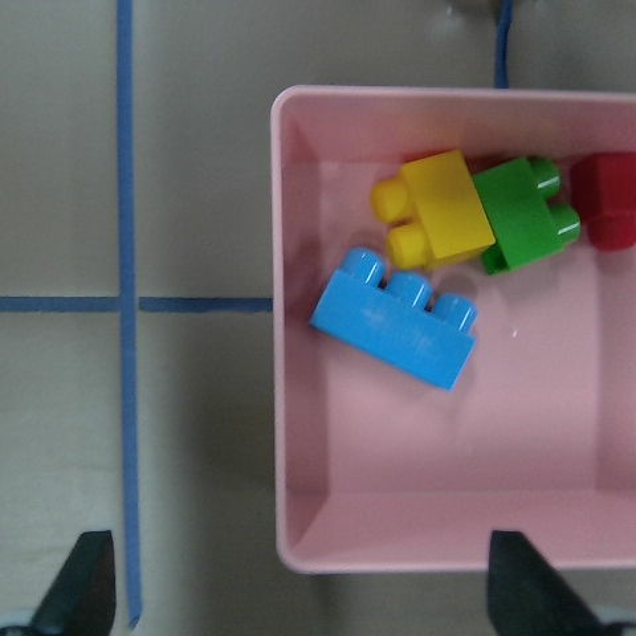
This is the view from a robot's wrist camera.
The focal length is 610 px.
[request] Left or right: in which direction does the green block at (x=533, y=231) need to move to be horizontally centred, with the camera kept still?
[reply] Left
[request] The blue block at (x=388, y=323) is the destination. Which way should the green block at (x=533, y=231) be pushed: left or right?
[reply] Left
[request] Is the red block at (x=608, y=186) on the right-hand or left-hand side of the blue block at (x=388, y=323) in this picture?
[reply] Right
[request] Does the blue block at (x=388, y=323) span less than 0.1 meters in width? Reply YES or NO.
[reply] YES
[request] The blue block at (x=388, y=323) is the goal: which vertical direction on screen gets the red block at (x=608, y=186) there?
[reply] Down
